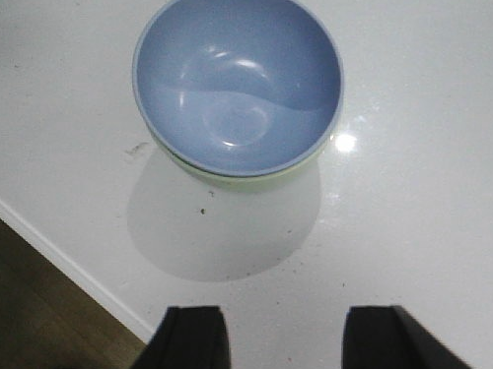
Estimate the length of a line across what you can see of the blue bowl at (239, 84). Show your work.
True span ~ 13.4 cm
Edges: (133, 82), (341, 82)
Span in the image = 341 - 133 = 208 px
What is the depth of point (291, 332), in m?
0.32
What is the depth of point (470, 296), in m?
0.33
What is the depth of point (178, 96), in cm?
34.9
